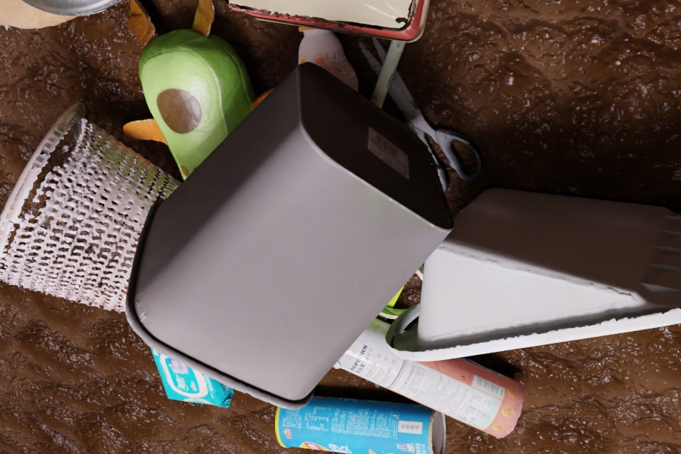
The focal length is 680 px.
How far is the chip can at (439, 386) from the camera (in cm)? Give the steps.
Edges: (353, 342), (520, 415)
Actual size across the line of sight: about 20.6 cm
Size in the image = sqrt((520 - 353)^2 + (415 - 342)^2) = 182 px
Distance = focal length * actual size / size in the image = 680 * 20.6 / 182 = 77.0 cm
